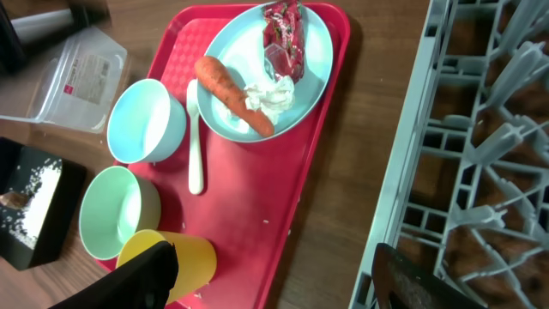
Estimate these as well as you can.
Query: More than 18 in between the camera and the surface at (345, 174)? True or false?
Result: false
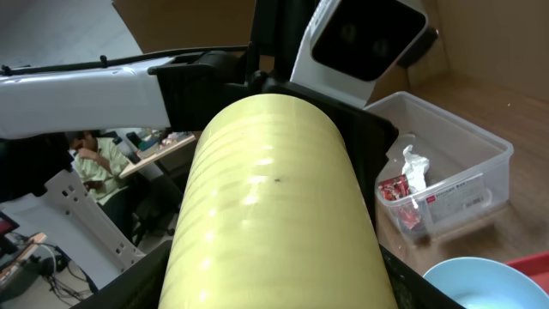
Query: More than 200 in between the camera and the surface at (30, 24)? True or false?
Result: false
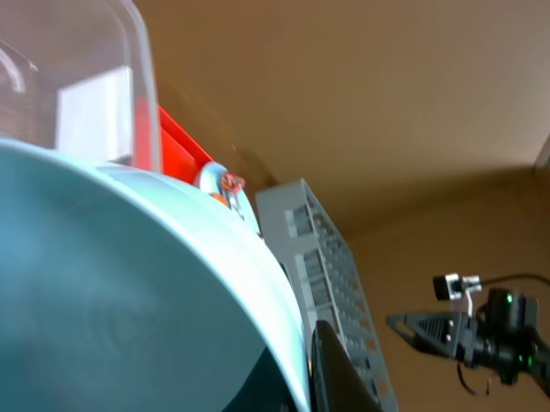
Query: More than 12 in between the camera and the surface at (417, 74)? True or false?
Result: true
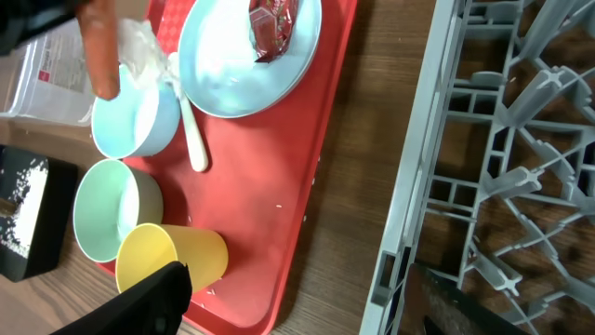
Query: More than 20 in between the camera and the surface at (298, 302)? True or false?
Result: false
